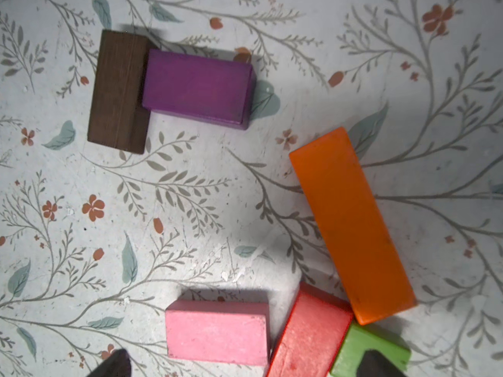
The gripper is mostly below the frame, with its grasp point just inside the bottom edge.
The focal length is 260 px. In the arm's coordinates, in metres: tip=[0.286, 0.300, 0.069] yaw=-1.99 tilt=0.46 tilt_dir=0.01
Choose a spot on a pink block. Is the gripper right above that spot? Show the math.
Pink block: at (212, 331)
Going straight down, the gripper lands at: (269, 309)
Offset right in the image: about -0.031 m
Offset up in the image: about -0.013 m
Image right, in the arm's axes = (cos(yaw), sin(yaw)) = (cos(-1.99), sin(-1.99)) = (-0.407, -0.913)
Image up, in the arm's axes = (-sin(yaw), cos(yaw)) = (0.913, -0.407)
Move = offset right * image right + offset up * image up = -0.031 * (-0.407, -0.913) + (-0.013) * (0.913, -0.407) = (0.001, 0.034) m
Goal = tip + move = (0.286, 0.300) + (0.001, 0.034) = (0.287, 0.334) m
Length of the move = sqrt(0.001^2 + 0.034^2) = 0.034 m
Lined up (within 0.02 m)? 0.034 >= 0.02, so no
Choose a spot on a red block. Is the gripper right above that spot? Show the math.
Red block: at (320, 318)
Going straight down, the gripper lands at: (269, 309)
Offset right in the image: about 0.027 m
Offset up in the image: about 0.000 m
Image right, in the arm's axes = (cos(yaw), sin(yaw)) = (cos(-1.99), sin(-1.99)) = (-0.407, -0.913)
Image up, in the arm's axes = (-sin(yaw), cos(yaw)) = (0.913, -0.407)
Move = offset right * image right + offset up * image up = 0.027 * (-0.407, -0.913) + 0.000 * (0.913, -0.407) = (-0.011, -0.025) m
Goal = tip + move = (0.286, 0.300) + (-0.011, -0.025) = (0.275, 0.275) m
Length of the move = sqrt((-0.011)^2 + (-0.025)^2) = 0.027 m
Lined up (within 0.02 m)? 0.027 >= 0.02, so no
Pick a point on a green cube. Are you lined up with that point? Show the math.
Green cube: at (361, 340)
Going straight down, the gripper lands at: (269, 309)
Offset right in the image: about 0.048 m
Offset up in the image: about -0.009 m
Image right, in the arm's axes = (cos(yaw), sin(yaw)) = (cos(-1.99), sin(-1.99)) = (-0.407, -0.913)
Image up, in the arm's axes = (-sin(yaw), cos(yaw)) = (0.913, -0.407)
Move = offset right * image right + offset up * image up = 0.048 * (-0.407, -0.913) + (-0.009) * (0.913, -0.407) = (-0.028, -0.040) m
Goal = tip + move = (0.286, 0.300) + (-0.028, -0.040) = (0.258, 0.260) m
Length of the move = sqrt((-0.028)^2 + (-0.040)^2) = 0.049 m
Lined up (within 0.02 m)? 0.049 >= 0.02, so no
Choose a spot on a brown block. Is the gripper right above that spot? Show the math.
Brown block: at (120, 118)
Going straight down, the gripper lands at: (269, 309)
Offset right in the image: about -0.086 m
Offset up in the image: about 0.100 m
Image right, in the arm's axes = (cos(yaw), sin(yaw)) = (cos(-1.99), sin(-1.99)) = (-0.407, -0.913)
Image up, in the arm's axes = (-sin(yaw), cos(yaw)) = (0.913, -0.407)
Move = offset right * image right + offset up * image up = -0.086 * (-0.407, -0.913) + 0.100 * (0.913, -0.407) = (0.126, 0.038) m
Goal = tip + move = (0.286, 0.300) + (0.126, 0.038) = (0.412, 0.338) m
Length of the move = sqrt(0.126^2 + 0.038^2) = 0.132 m
Lined up (within 0.02 m)? 0.132 >= 0.02, so no
